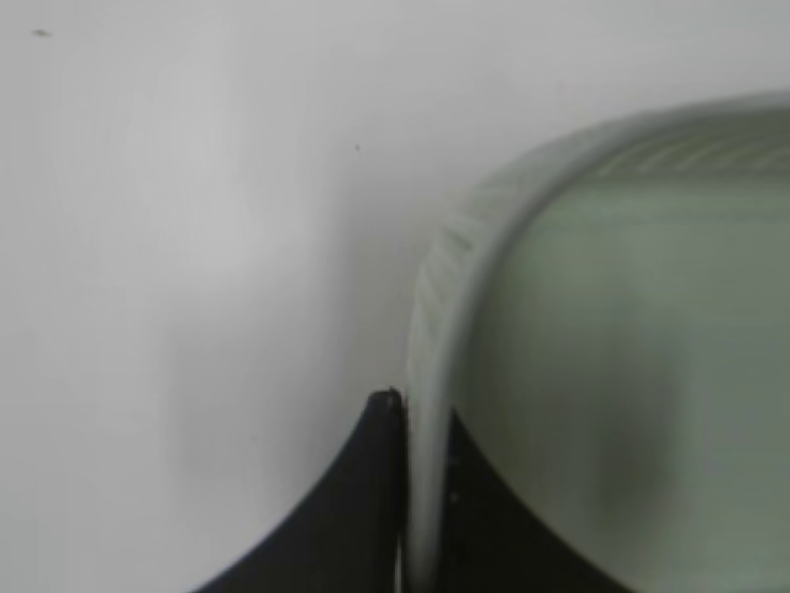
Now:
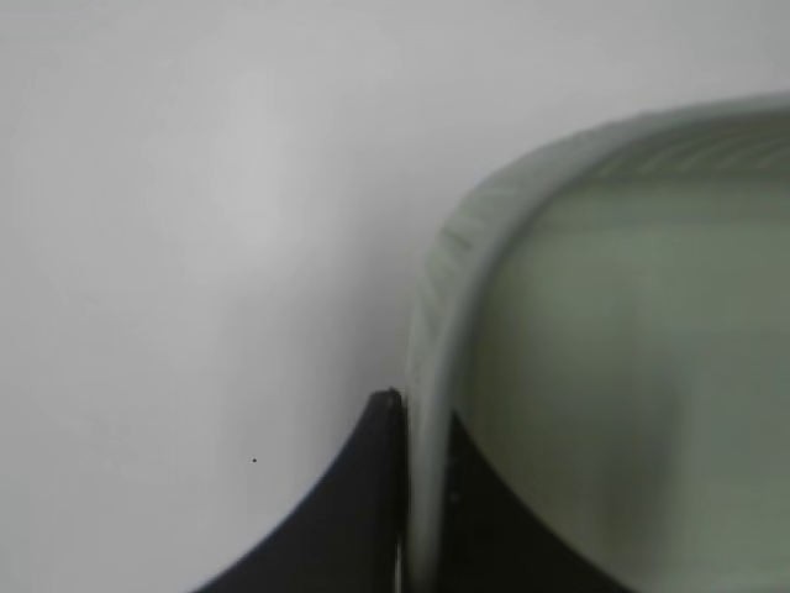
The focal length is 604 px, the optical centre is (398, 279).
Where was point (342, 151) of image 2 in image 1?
[277, 303]
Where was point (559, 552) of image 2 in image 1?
on the gripper
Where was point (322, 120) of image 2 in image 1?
[250, 267]
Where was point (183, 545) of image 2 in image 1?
out of view
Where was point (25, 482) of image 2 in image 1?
out of view
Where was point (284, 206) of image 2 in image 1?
[204, 375]
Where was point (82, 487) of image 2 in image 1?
out of view
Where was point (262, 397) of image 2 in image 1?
out of view
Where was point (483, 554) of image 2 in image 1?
on the gripper
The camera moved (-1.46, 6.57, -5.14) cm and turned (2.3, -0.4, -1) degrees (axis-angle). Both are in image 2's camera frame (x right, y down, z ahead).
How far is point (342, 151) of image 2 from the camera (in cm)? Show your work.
In image 1: (277, 303)
Lens distortion: small
Without the rotation = (277, 303) rotated by (-2.3, 0.4, 1) degrees = (280, 325)
Disparity in y = 325 − 151 = 174 px
Pixels from centre = 325 − 279 = 46 px
Depth = (focal length × move down − pixels from centre × move ahead) ÷ disparity = (604 × 6.57 − 46 × (-5.14)) ÷ 174 = (3968.28 − (-236.44)) ÷ 174 = 4204.72 ÷ 174 = 24.2 cm
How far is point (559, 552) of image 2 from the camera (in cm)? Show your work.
In image 1: it moves with the camera, so can't triangulate
Depth by eye ≈ 6.9 cm
